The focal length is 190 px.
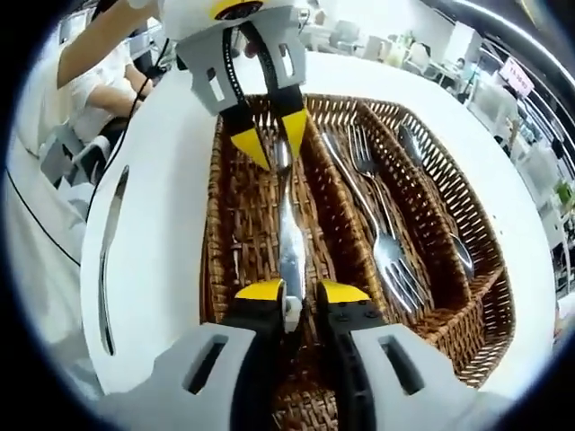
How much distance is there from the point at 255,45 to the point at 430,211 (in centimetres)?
18.9

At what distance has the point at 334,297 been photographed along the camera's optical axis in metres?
0.085

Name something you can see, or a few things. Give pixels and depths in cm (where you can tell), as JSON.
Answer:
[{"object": "white table", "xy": [171, 171], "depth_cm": 17.9}, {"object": "spoon", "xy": [464, 257]}]

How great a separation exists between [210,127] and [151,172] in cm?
9.9

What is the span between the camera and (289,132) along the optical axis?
144mm

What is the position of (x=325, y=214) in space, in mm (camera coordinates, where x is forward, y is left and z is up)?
(149, -22, -11)

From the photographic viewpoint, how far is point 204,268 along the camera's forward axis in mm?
131

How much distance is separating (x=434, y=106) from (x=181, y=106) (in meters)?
0.644

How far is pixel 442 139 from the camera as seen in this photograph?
0.979 feet

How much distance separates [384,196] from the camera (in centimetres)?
17.8

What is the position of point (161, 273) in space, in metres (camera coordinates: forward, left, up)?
(0.123, 0.116, -0.063)

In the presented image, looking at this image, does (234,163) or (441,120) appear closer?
(234,163)

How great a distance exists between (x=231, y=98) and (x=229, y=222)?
0.307 feet

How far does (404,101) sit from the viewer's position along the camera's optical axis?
36.7 cm

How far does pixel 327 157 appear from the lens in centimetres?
14.3

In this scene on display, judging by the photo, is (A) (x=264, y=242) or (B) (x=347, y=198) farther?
(A) (x=264, y=242)

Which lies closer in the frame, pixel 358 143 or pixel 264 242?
pixel 264 242

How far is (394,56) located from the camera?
218.1 centimetres
